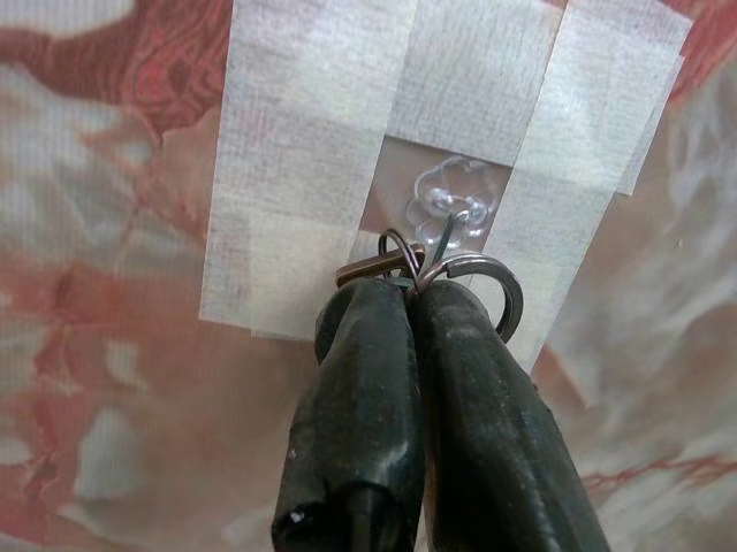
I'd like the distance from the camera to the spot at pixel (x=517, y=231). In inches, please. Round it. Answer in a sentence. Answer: It's about 5 inches away.
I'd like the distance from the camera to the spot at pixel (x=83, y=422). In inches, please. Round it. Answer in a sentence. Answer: It's about 5 inches away.
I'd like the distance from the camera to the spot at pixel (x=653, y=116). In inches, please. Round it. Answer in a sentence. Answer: It's about 5 inches away.
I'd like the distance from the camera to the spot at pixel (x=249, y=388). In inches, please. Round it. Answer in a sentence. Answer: It's about 5 inches away.
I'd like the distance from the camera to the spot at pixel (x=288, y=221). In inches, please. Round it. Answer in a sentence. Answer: It's about 5 inches away.
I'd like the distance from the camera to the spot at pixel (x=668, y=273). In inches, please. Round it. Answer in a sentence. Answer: It's about 6 inches away.
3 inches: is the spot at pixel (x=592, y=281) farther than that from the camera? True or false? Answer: True.
